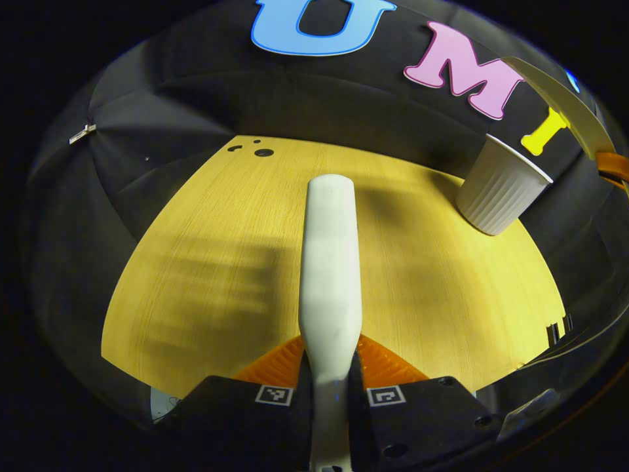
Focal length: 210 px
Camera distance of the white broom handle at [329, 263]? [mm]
116mm
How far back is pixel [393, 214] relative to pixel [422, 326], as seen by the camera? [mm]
162mm
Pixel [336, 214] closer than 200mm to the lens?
yes
